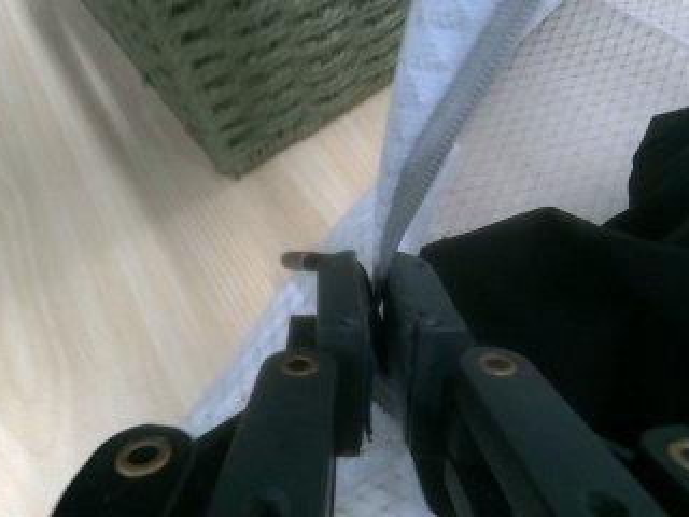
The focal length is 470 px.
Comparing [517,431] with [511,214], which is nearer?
[517,431]

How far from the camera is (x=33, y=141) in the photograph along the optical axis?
236mm

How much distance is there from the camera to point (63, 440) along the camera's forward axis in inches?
6.25

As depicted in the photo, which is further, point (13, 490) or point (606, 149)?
point (606, 149)

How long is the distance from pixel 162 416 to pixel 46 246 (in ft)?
0.332

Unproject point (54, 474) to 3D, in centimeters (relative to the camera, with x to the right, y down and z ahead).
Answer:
(-9.8, 7.3, 15.4)

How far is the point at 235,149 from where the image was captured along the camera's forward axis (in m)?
0.196

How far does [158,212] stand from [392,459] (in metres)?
0.142

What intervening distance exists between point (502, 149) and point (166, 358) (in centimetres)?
15.9

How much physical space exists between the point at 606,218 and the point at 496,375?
0.464ft

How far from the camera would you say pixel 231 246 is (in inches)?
7.50

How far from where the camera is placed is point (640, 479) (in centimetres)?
5.5

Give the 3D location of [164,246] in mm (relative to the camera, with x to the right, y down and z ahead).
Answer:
(-76, -5, 194)

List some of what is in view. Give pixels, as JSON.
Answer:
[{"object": "black garment", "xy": [647, 291]}]

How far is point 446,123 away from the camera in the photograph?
95mm

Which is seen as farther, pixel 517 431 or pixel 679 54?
pixel 679 54

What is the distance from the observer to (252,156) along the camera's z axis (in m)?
0.204

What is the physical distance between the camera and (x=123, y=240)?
0.650ft
